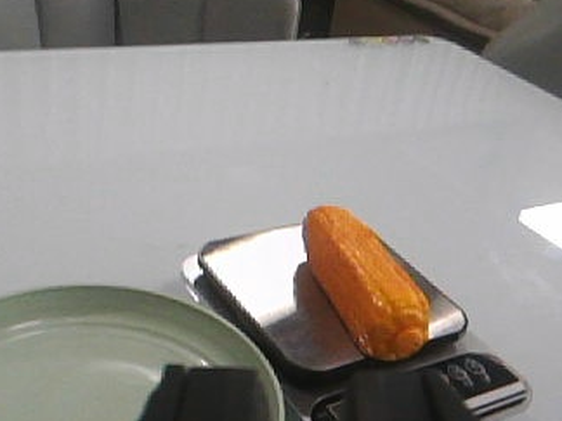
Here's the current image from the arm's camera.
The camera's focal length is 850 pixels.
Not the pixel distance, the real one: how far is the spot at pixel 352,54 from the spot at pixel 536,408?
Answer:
about 64.3 centimetres
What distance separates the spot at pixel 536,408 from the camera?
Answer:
about 52.5 centimetres
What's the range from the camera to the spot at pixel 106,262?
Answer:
about 59.2 centimetres
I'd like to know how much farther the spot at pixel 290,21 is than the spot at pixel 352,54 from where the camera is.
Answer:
about 17.4 centimetres
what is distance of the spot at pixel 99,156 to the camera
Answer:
about 73.1 centimetres
